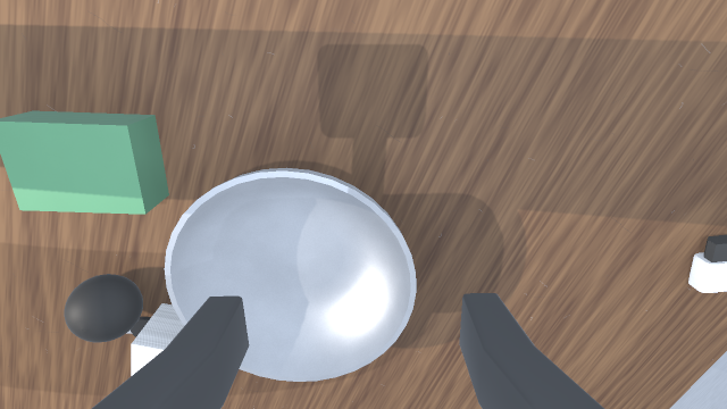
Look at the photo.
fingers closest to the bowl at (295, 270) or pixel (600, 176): the bowl
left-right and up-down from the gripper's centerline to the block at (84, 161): 0.136 meters left / 0.021 meters up
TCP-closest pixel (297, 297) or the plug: pixel (297, 297)
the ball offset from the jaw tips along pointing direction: 0.096 meters
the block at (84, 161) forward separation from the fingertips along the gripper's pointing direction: 0.097 meters
